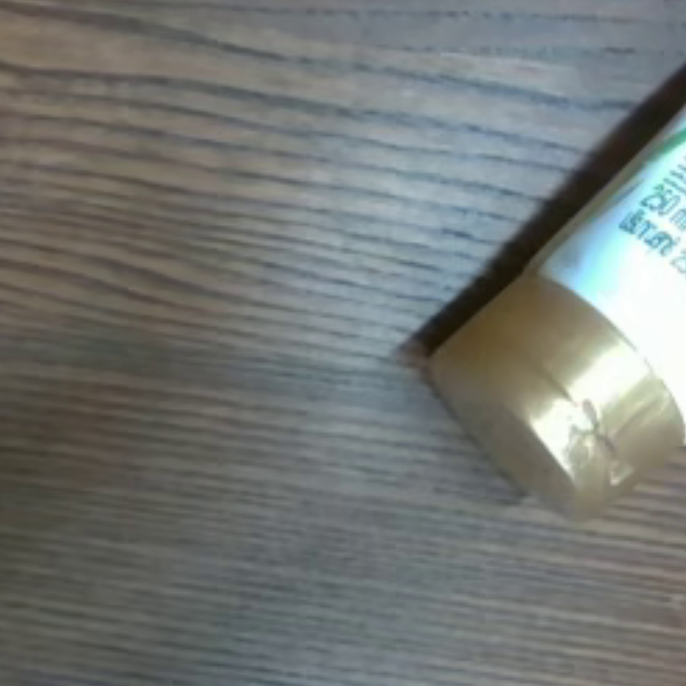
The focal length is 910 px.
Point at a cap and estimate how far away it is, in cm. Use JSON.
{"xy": [556, 391], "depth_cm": 16.8}
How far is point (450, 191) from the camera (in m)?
0.209
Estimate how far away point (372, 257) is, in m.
0.212
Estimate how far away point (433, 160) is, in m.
0.208
